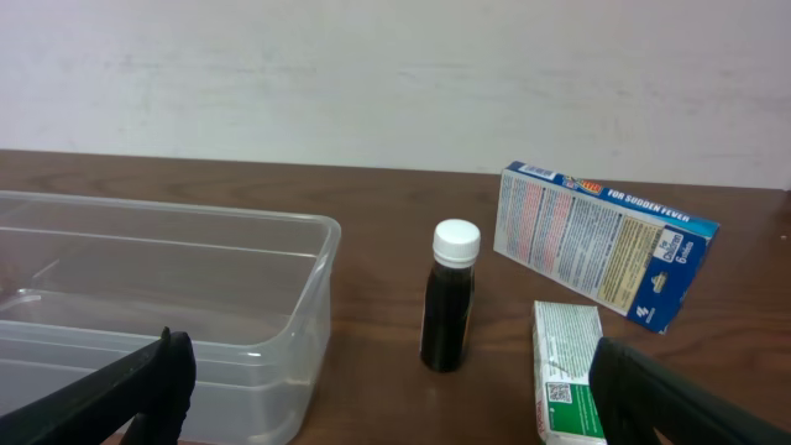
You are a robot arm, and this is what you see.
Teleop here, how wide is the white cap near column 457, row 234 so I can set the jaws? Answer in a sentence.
The white cap near column 457, row 234 has a width of 2.8 centimeters.
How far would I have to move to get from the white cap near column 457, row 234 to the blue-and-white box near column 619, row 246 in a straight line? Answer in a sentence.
The white cap near column 457, row 234 and the blue-and-white box near column 619, row 246 are 16.6 centimeters apart.
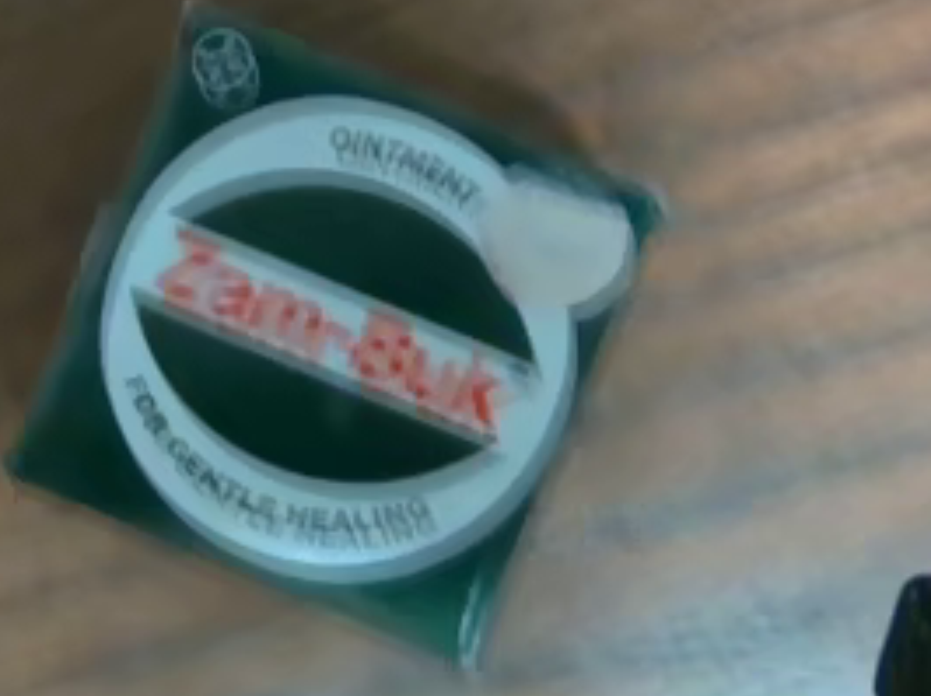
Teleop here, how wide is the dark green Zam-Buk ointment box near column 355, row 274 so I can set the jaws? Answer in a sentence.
The dark green Zam-Buk ointment box near column 355, row 274 has a width of 6.1 centimeters.
